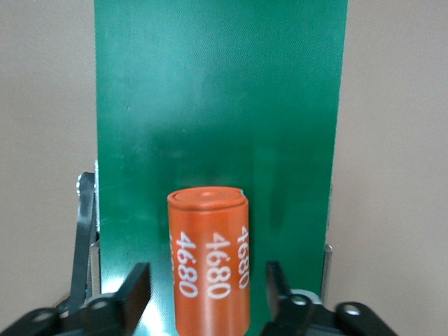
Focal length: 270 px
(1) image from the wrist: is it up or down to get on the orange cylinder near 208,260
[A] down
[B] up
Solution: B
